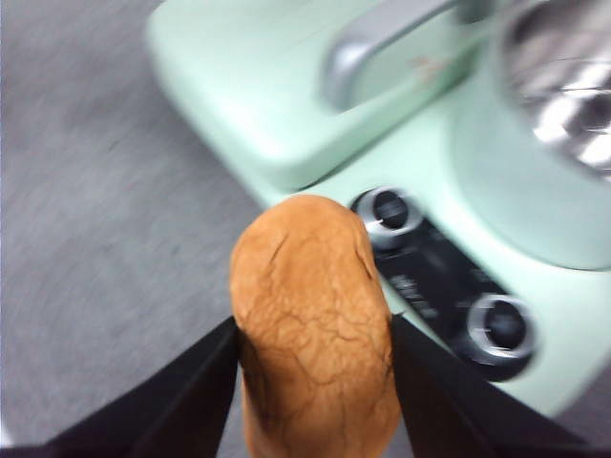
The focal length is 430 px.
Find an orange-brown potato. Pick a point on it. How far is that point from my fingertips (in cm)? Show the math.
Where the fingertips would meet: pixel (316, 330), depth ≈ 12.3 cm
Orange-brown potato: pixel (312, 315), depth ≈ 10.7 cm
Forward = object depth − fingertip depth = 10.7 − 12.3 = -1.6 cm
Right of the fingertips ≈ -0.1 cm
Down from the fingertips ≈ -0.8 cm
Distance = √(forward² + right² + down²) = √((-1.6)² + (-0.1)² + (-0.8)²) = 1.8 cm
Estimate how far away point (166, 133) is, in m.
0.359
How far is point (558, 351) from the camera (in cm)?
23.1
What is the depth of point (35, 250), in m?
0.316
